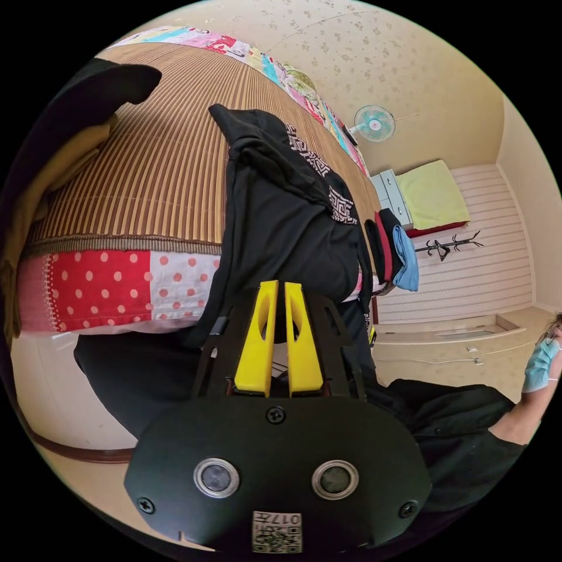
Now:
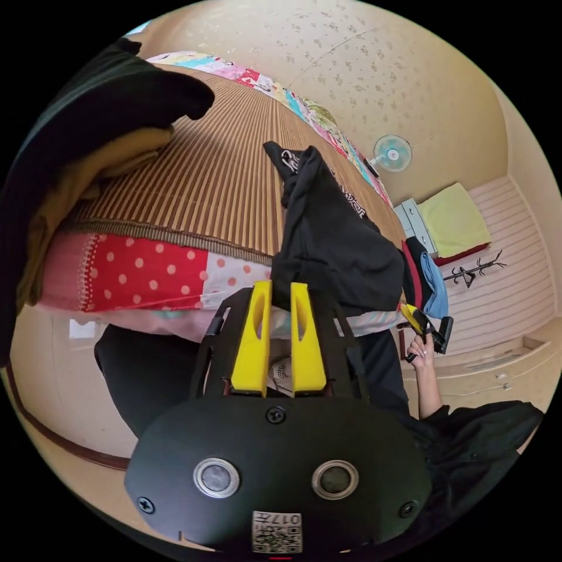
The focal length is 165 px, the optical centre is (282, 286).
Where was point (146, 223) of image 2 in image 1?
[89, 234]
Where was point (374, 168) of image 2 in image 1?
[353, 136]
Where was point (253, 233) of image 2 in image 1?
[198, 221]
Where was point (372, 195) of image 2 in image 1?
[347, 163]
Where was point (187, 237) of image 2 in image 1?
[127, 241]
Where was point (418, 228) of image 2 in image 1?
[395, 199]
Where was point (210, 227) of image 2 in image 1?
[151, 224]
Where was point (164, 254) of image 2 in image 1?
[109, 262]
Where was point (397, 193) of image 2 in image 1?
[375, 163]
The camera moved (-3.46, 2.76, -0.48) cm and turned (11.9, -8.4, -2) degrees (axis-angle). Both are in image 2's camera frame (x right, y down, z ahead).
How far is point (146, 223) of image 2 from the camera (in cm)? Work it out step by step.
In image 1: (89, 234)
Lens distortion: too large to triangulate
Depth by eye ~ 12.4 cm
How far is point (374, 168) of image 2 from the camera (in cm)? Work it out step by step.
In image 1: (353, 136)
Lens distortion: too large to triangulate
Depth by eye ~ 132.9 cm
